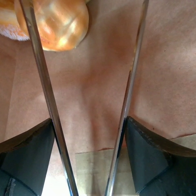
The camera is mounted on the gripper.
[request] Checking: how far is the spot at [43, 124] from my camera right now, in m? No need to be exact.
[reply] 0.12 metres
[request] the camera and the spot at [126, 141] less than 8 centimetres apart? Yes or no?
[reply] no
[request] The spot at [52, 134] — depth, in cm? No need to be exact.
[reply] 13 centimetres
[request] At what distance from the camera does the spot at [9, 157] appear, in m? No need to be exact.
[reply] 0.07 metres
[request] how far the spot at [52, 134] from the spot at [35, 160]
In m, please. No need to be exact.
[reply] 0.04 metres
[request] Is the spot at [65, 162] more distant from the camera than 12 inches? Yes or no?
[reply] no
